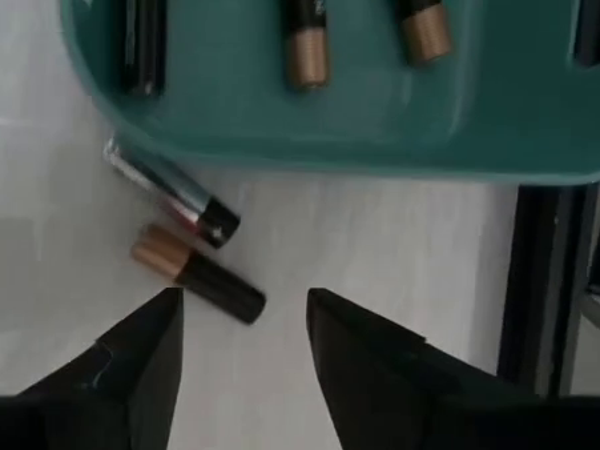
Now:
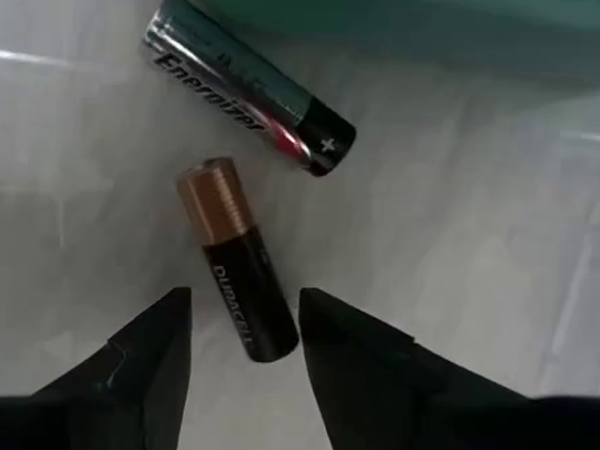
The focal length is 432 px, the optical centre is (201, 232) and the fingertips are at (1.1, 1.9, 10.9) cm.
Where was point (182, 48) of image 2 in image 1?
[126, 170]
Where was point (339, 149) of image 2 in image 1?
[229, 230]
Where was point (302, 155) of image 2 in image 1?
[205, 234]
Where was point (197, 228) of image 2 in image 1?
[154, 269]
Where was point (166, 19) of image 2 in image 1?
[114, 149]
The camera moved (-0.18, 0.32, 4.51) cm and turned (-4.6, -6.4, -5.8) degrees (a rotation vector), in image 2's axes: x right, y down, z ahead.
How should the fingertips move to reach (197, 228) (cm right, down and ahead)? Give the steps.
In image 1: (154, 269)
Lens distortion: small
Without the rotation = (154, 269) rotated by (4.6, 6.4, 5.8) degrees = (201, 232)
Parallax in x = 201 - 197 = 4 px, too small to triangulate
Estimated depth ≈ 9.9 cm
Right of the camera = (x - centre x) × depth / focal length = (197 - 201) × 9.9 / 432 = -0.1 cm
Down from the camera = (y - centre y) × depth / focal length = (228 - 232) × 9.9 / 432 = -0.1 cm
Offset = (right, down, depth) - fingertips = (-0.1, -0.1, 9.9) - (1.1, 1.9, 10.9) = (-1.2, -2.0, -1.0) cm
Would the fingertips close on that exact spot? no
